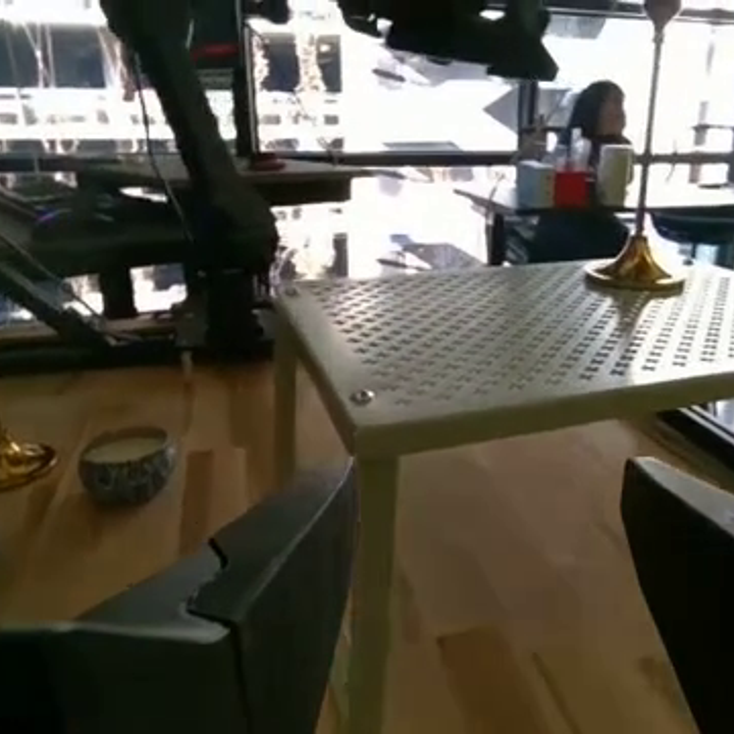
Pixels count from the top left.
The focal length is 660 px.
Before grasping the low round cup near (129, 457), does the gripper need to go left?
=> yes
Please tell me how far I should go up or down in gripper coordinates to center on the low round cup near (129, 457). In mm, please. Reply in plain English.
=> The gripper's vertical error to the low round cup near (129, 457), expressed in its own frame, is 157 mm down.
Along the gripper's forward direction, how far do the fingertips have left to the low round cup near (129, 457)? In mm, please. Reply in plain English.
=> Along the gripper's pointing direction, the low round cup near (129, 457) lies ahead of the fingertips by 299 mm.
